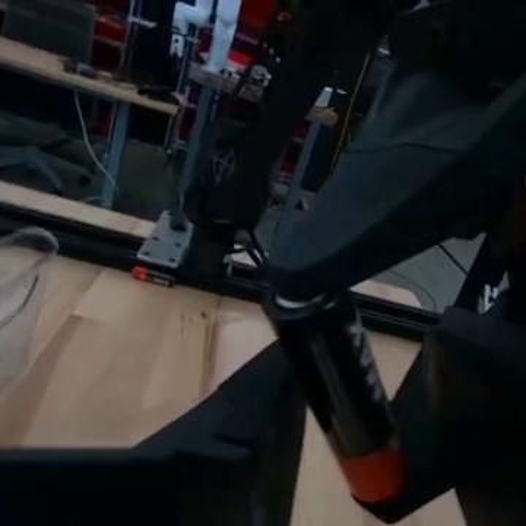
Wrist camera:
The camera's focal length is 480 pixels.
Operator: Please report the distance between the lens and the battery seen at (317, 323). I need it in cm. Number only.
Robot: 7.4
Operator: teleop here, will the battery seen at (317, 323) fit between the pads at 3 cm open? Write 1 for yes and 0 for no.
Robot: 1
